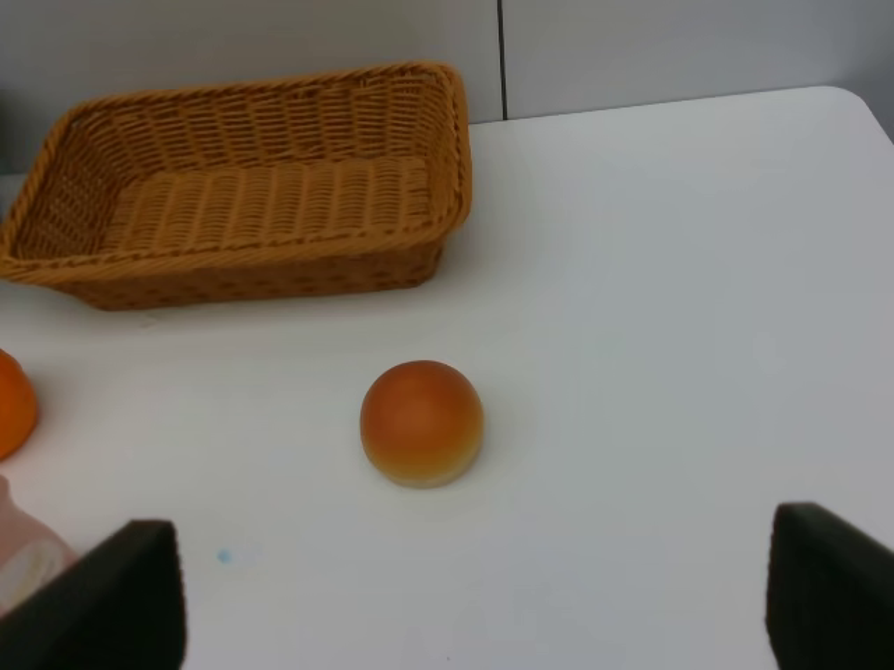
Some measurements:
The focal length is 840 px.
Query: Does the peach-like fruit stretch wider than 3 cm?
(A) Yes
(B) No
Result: (A) Yes
